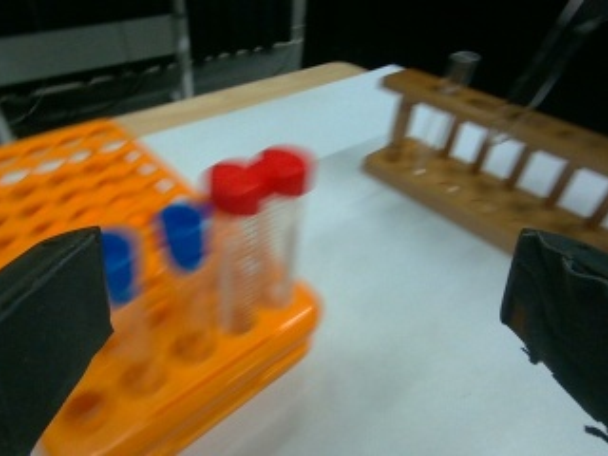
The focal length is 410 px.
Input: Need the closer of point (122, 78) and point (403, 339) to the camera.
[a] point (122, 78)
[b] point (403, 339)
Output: b
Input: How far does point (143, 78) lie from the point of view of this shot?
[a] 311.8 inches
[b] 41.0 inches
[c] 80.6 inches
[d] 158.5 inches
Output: c
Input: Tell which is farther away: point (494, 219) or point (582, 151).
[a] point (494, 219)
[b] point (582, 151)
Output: a
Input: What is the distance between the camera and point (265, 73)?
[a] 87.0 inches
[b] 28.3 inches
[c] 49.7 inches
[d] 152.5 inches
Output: a
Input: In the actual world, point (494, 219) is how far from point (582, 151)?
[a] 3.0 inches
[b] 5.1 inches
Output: a
